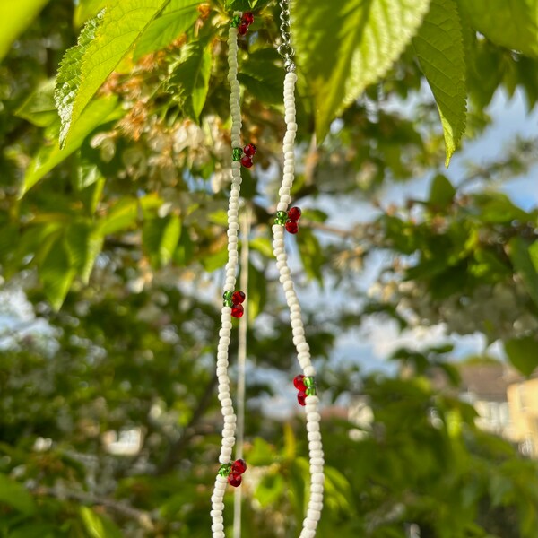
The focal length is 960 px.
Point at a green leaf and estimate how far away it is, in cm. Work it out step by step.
Location: (73, 73)
Endpoints: (61, 145), (100, 13)
Size in pixels = sqrt((100 - 61)**2 + (145 - 13)**2) = 138 px
Physical size ~ 3.7 cm
Depth = focal length * physical size / size in pixels = 960 * 3.7 / 138 = 25.7 cm
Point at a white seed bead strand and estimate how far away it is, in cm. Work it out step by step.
Location: (229, 288)
Endpoints: (221, 535), (239, 12)
Size in pixels = sqrt((239 - 221)**2 + (535 - 12)**2) = 523 px
Physical size ~ 15.2 cm
Depth = focal length * physical size / size in pixels = 960 * 15.2 / 523 = 27.9 cm
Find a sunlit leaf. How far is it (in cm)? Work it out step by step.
Location: (74, 142)
Endpoints: (21, 191), (117, 99)
Size in pixels = sqrt((117 - 21)**2 + (191 - 99)**2) = 133 px
Physical size ~ 5.0 cm
Depth = focal length * physical size / size in pixels = 960 * 5.0 / 133 = 36.1 cm
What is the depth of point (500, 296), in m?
0.472
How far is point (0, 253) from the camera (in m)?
0.529
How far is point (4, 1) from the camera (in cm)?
17.0
